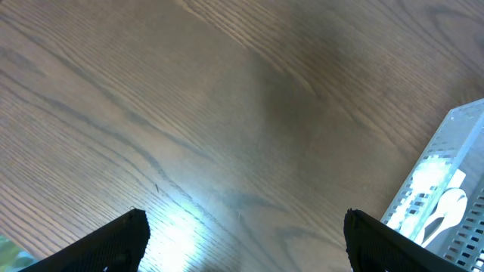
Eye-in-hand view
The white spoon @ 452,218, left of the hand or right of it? Going by the photo, right.
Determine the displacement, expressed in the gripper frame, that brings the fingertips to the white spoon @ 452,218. Move the gripper 32.2 cm to the right, 20.7 cm down and 21.0 cm forward.
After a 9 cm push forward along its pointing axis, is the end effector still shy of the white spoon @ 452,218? yes
